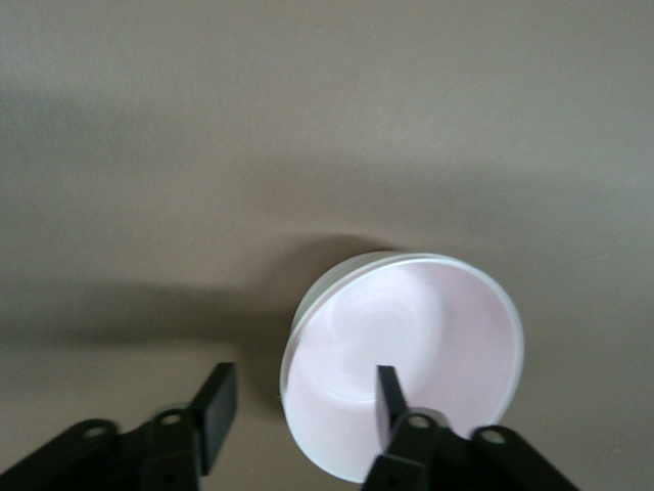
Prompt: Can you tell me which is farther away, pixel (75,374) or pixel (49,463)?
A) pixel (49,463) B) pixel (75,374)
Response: B

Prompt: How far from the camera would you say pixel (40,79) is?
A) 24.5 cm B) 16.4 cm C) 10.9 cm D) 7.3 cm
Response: B

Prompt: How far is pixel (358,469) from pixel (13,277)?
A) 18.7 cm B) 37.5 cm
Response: A

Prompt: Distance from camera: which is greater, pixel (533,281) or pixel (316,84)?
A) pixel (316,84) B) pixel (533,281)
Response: B

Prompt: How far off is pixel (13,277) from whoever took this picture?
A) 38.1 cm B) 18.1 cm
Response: B

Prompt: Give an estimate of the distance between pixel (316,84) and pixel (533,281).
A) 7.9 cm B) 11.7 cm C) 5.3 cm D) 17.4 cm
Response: D

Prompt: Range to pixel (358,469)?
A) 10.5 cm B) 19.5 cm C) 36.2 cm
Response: B

